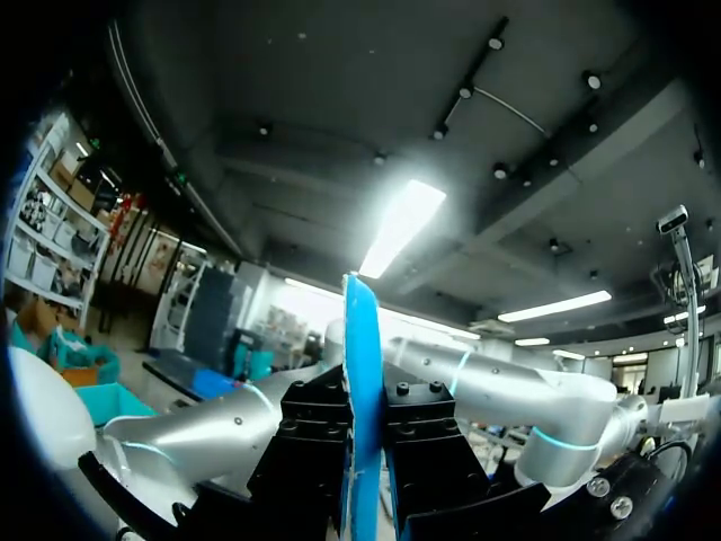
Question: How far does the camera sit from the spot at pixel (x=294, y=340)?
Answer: 452.3 cm

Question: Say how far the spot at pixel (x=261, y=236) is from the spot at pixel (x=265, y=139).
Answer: 245.5 cm

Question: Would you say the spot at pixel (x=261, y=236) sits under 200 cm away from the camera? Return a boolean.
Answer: False

